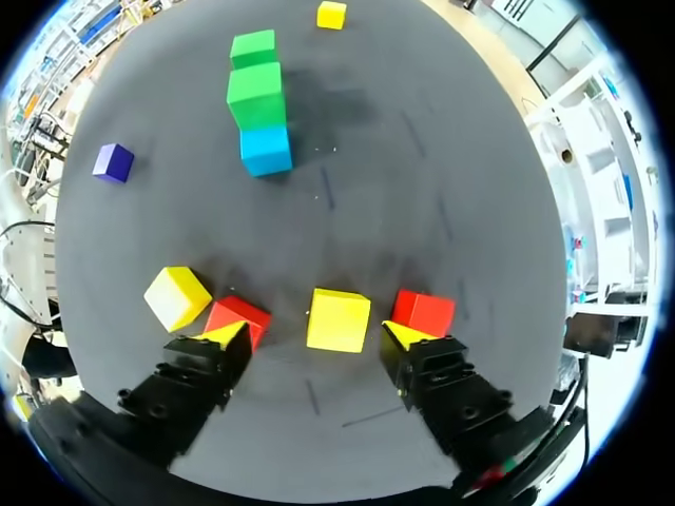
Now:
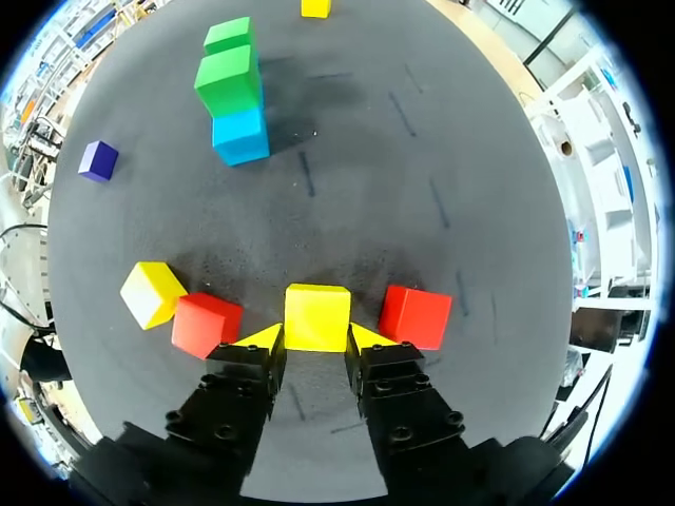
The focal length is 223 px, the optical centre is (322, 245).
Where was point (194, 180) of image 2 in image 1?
[217, 189]
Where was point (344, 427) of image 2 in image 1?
[355, 420]
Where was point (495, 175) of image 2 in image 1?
[496, 189]
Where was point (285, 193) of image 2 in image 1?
[307, 205]
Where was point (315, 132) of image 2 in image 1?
[335, 147]
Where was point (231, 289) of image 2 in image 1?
[255, 293]
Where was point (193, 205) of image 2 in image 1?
[217, 212]
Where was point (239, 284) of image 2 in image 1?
[263, 289]
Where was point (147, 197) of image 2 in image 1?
[167, 203]
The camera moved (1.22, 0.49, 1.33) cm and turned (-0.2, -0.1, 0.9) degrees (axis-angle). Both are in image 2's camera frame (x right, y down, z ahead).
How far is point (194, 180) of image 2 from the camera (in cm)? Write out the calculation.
Same point in image 1: (217, 189)
Lens distortion: too large to triangulate
Estimated depth ≈ 13.2 cm
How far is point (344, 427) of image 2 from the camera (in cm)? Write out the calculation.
Same point in image 1: (355, 420)
Lens distortion: too large to triangulate
Estimated depth ≈ 12.0 cm
